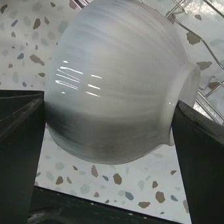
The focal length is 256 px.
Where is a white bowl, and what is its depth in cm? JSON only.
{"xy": [118, 78], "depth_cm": 12.9}
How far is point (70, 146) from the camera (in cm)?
14.2
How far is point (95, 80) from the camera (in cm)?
12.9
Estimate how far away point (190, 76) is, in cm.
14.3
